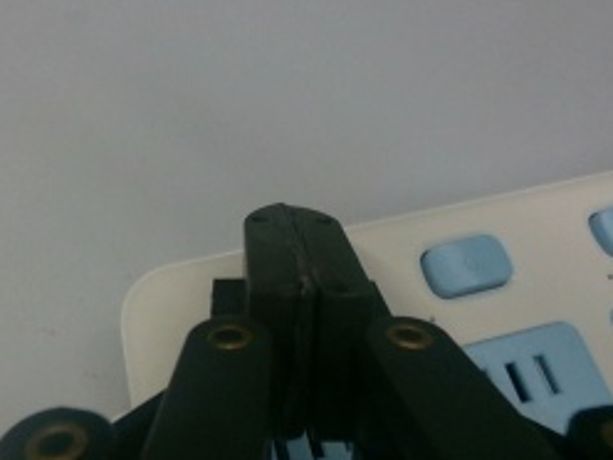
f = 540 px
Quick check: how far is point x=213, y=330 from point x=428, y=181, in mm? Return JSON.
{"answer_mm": 109}
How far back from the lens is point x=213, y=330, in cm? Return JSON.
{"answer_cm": 7}
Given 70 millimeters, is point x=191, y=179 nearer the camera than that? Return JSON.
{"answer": false}
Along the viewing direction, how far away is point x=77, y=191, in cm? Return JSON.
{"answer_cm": 15}
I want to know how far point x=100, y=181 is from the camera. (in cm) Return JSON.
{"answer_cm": 15}
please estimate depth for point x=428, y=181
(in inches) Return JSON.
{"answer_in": 7}
